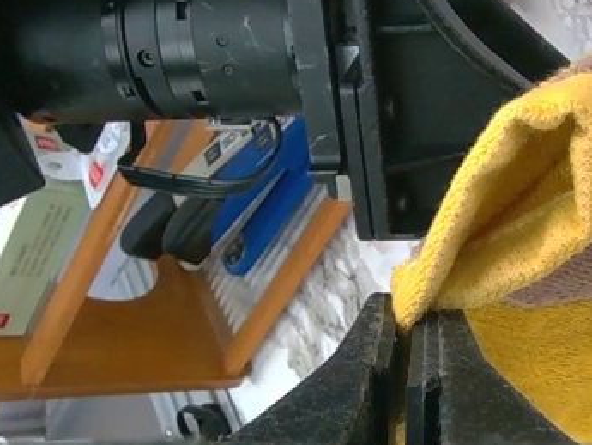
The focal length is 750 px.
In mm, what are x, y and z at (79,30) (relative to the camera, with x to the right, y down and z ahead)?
(-65, -60, 248)

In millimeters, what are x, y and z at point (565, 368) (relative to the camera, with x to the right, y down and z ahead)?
(55, 30, 147)

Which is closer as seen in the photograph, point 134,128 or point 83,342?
point 134,128

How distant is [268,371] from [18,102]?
332 millimetres

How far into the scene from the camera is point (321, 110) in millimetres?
221

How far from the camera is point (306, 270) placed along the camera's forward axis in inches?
19.87

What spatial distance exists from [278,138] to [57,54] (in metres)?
0.215

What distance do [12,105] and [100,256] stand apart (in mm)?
168

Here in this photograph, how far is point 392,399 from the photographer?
0.337 feet

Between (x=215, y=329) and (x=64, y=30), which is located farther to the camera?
(x=215, y=329)

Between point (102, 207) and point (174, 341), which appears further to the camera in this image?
point (174, 341)

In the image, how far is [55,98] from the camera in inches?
10.33

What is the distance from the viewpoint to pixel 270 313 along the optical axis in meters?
0.523

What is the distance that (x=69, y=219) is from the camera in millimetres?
446

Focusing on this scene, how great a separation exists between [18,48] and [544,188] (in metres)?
0.193

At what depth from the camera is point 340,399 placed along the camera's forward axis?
0.091 m

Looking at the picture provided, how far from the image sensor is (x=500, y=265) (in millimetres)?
121

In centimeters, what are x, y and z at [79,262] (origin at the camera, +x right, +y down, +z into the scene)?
(-11.3, 2.1, 43.4)

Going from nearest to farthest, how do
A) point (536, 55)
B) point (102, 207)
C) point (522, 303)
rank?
point (522, 303)
point (536, 55)
point (102, 207)

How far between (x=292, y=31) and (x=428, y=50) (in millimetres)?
40

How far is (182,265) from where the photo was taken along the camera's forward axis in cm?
62.4

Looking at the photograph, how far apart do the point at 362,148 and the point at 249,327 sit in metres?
0.341

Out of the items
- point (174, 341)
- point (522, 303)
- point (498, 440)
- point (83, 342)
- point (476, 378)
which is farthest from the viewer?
point (174, 341)
